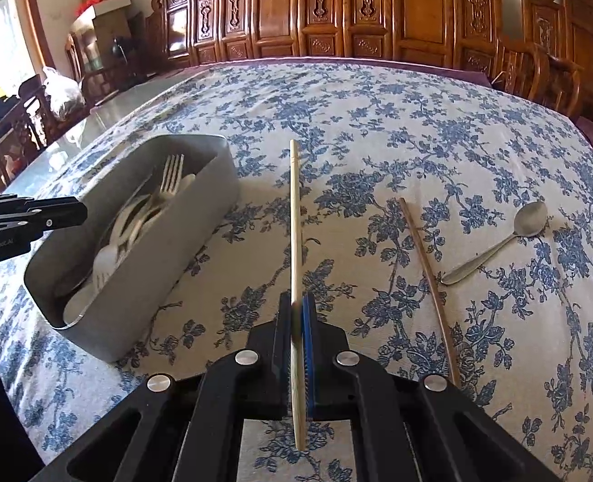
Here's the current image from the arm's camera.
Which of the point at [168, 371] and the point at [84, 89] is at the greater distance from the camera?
point at [84, 89]

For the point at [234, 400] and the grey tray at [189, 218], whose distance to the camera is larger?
grey tray at [189, 218]

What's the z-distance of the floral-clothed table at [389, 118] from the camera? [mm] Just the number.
339

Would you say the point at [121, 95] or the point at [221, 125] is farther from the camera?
point at [121, 95]

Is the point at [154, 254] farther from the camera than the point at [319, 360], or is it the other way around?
point at [154, 254]

